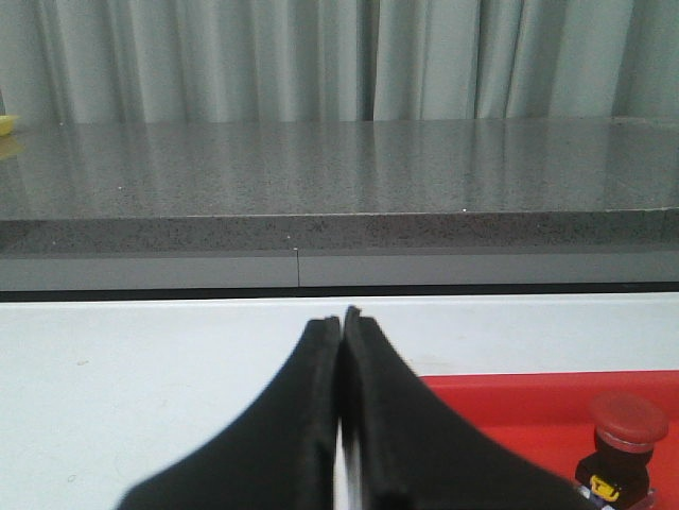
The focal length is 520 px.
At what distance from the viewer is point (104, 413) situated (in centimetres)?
40.5

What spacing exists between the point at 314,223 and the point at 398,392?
458 millimetres

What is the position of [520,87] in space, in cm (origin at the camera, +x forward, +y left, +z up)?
(109.8, -37.7, 30.1)

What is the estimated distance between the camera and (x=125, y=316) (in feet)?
1.789

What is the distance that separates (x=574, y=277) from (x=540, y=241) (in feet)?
0.229

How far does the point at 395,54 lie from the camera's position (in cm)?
108.4

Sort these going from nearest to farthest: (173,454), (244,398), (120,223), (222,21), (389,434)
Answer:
1. (389,434)
2. (173,454)
3. (244,398)
4. (120,223)
5. (222,21)

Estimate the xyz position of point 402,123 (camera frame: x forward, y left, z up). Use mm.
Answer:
(1084, -130, 224)

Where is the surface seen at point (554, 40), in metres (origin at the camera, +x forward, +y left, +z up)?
(1.114, -0.454, 0.404)

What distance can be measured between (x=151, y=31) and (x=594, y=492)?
3.624 feet

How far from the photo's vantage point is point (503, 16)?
1.040 meters

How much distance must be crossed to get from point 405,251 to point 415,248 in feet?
0.048

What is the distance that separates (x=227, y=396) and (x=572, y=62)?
3.418 feet

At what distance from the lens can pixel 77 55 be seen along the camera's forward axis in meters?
1.091

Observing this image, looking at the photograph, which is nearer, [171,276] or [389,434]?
[389,434]

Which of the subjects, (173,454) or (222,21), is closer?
(173,454)

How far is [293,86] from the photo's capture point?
1.111m

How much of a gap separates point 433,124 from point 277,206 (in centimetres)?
59.2

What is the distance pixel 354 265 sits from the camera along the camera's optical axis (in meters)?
0.569

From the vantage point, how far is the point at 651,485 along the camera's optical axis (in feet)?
1.068

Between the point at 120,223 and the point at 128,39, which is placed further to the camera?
the point at 128,39

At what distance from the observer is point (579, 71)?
1124 mm

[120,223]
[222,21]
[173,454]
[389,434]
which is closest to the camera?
[389,434]
